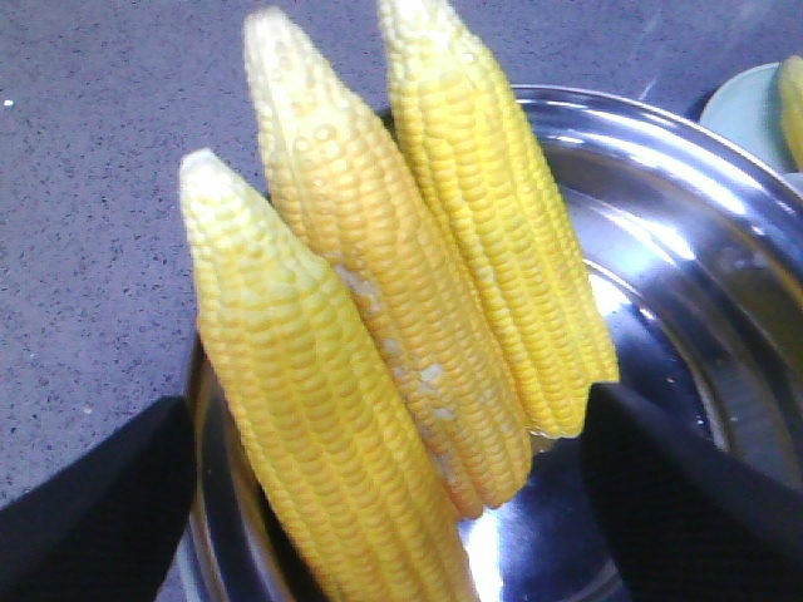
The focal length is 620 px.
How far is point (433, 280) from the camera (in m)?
0.191
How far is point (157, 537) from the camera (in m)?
0.101
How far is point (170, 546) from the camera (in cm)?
10.6
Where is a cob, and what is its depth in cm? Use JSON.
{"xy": [353, 485], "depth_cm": 16.8}
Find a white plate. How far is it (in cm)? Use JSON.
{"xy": [743, 112], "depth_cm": 40.4}
